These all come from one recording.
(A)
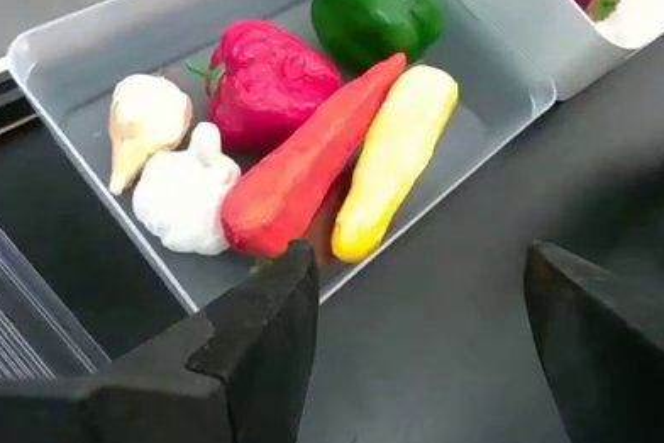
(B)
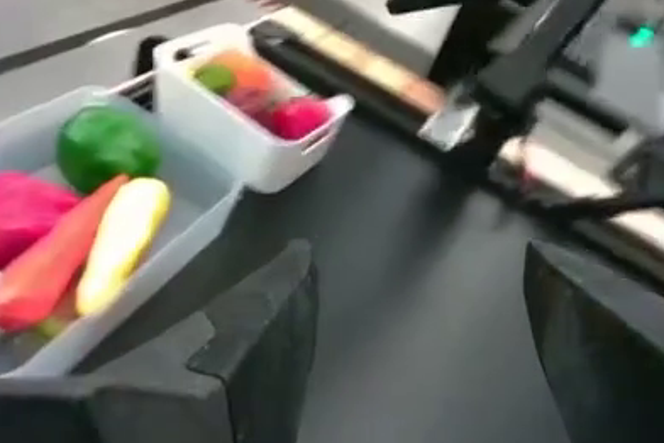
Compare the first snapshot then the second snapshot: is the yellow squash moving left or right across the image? Left
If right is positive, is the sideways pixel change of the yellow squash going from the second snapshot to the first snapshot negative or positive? Positive
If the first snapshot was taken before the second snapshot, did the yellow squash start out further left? No
